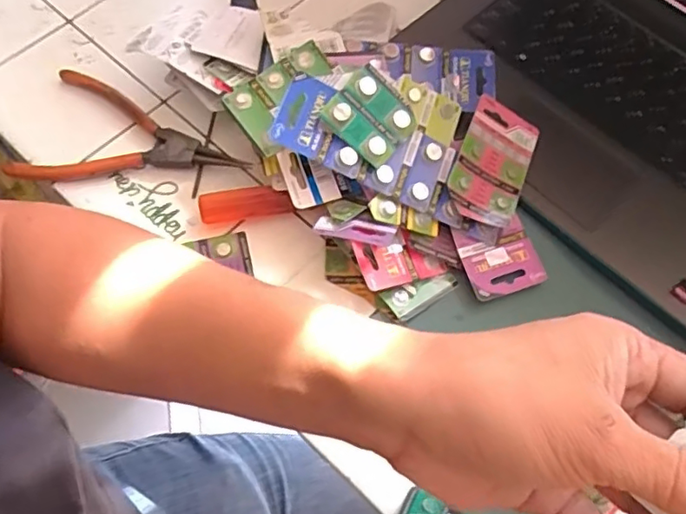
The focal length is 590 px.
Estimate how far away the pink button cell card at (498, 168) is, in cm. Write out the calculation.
Edge pixels: (509, 109), (472, 220)
Actual size: about 7.9 cm
Apparent size = sqrt((509 - 472)^2 + (220 - 109)^2) = 117 px
Distance = focal length * actual size / apparent size = 590 * 7.9 / 117 = 39.8 cm
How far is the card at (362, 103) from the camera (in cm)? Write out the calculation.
Edge pixels: (337, 80), (406, 141)
Actual size: about 5.8 cm
Apparent size = sqrt((406 - 337)^2 + (141 - 80)^2) = 92 px
Distance = focal length * actual size / apparent size = 590 * 5.8 / 92 = 37.2 cm
